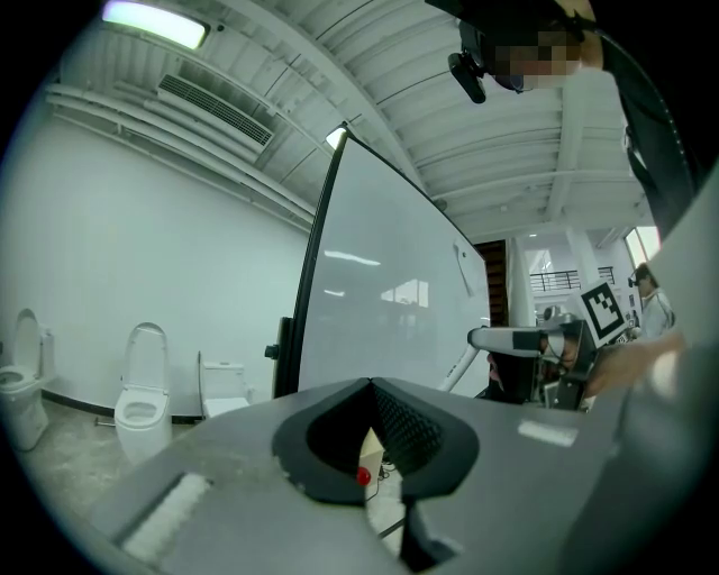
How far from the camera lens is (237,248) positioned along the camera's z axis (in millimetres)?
1811

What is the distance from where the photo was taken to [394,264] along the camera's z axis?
0.45 m

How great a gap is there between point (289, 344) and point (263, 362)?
2294 millimetres

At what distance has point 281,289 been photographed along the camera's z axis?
7.270 feet

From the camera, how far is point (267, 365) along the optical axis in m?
2.03

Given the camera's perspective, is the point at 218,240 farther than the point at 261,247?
No

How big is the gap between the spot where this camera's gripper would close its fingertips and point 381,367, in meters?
0.30

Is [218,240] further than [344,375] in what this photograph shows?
Yes

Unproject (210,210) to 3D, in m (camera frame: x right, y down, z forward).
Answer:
(-1.844, -0.969, 1.548)

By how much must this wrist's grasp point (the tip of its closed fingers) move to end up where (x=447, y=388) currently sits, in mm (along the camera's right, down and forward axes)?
(95, 64, 63)

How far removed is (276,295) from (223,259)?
0.83m

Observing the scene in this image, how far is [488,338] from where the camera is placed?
150 millimetres

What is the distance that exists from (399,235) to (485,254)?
3298 millimetres

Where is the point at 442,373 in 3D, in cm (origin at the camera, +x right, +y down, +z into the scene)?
(28.9, 30.2, 54.1)

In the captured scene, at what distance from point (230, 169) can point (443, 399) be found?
2264 mm

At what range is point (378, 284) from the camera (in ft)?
1.33

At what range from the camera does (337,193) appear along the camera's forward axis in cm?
36.6

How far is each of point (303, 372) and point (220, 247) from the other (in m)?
2.23

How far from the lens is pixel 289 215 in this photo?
2145 millimetres

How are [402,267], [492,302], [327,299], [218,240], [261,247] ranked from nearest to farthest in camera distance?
[327,299]
[402,267]
[218,240]
[261,247]
[492,302]

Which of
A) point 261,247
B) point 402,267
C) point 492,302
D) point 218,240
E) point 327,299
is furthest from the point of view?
point 492,302

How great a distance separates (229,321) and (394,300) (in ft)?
7.06

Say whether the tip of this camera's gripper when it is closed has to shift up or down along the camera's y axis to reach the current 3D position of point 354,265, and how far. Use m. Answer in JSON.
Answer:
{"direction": "up", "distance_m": 0.107}

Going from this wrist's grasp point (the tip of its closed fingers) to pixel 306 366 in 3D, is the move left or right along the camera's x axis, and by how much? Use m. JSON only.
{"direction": "left", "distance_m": 0.107}

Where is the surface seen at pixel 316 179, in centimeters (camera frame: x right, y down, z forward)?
(-54.0, -131.7, 176.7)

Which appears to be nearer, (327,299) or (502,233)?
(327,299)

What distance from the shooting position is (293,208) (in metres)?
1.92
